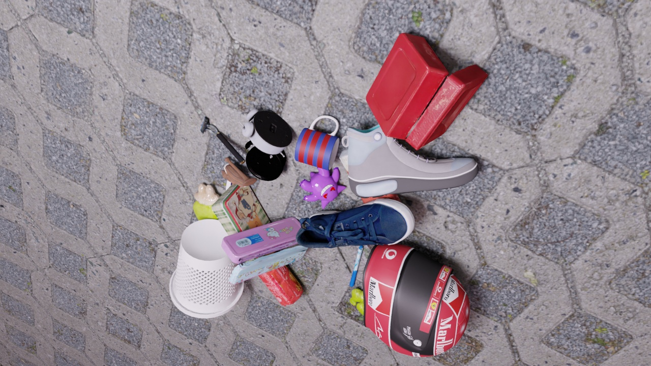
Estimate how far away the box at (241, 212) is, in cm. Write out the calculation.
Opposite edges: (230, 185), (254, 227)
Physical size parallel to the image plane ≈ 12.0 cm
Size in pixels = √((254 - 230)² + (227 - 185)²) = 48 px
Focal length ≈ 470 px
Depth = focal length × physical size / size in pixels = 470 × 12.0 / 48 = 117.5 cm
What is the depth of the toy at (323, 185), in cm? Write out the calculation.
Opposite edges: (304, 200), (338, 167)
Physical size parallel to the image plane ≈ 10.6 cm
Size in pixels = √((338 - 304)² + (200 - 167)²) = 47 px
Depth = focal length × physical size / size in pixels = 470 × 10.6 / 47 = 106.0 cm
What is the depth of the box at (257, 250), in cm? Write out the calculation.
Opposite edges: (222, 248), (301, 224)
Physical size parallel to the image plane ≈ 19.6 cm
Size in pixels = √((301 - 222)² + (248 - 224)²) = 83 px
Depth = focal length × physical size / size in pixels = 470 × 19.6 / 83 = 111.0 cm
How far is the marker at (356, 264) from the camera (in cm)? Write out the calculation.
Opposite edges: (361, 245), (351, 287)
Physical size parallel to the image plane ≈ 10.9 cm
Size in pixels = √((361 - 351)² + (287 - 245)²) = 43 px
Depth = focal length × physical size / size in pixels = 470 × 10.9 / 43 = 119.1 cm
